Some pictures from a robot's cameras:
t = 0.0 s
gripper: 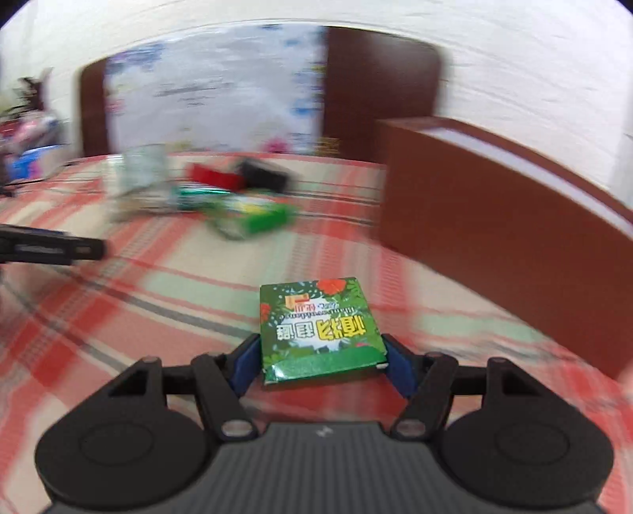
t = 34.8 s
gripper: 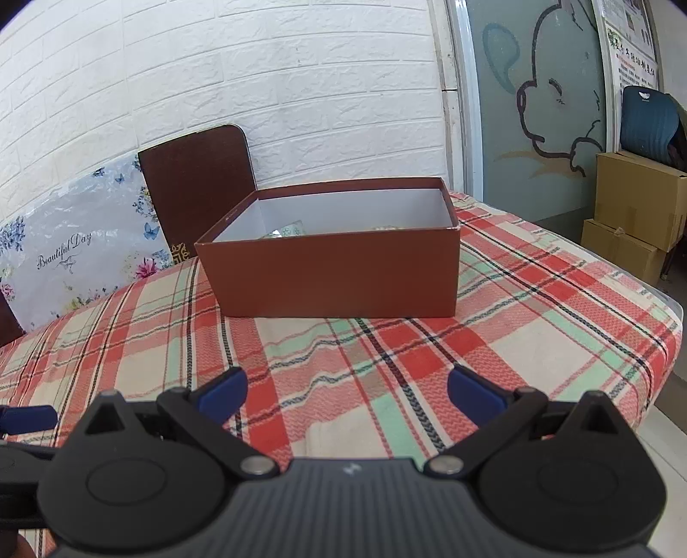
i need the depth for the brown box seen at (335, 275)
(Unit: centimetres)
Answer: 31.3 cm
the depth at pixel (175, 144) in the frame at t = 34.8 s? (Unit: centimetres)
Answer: 47.4 cm
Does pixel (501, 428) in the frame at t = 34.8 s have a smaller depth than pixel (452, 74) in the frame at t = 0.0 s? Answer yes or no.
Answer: Yes
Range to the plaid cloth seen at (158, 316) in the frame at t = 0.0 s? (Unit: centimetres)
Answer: 16.7 cm
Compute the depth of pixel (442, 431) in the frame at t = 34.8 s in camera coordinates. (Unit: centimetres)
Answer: 20.3 cm
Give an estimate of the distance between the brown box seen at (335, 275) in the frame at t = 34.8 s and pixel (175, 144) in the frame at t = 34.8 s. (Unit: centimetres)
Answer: 43.4 cm
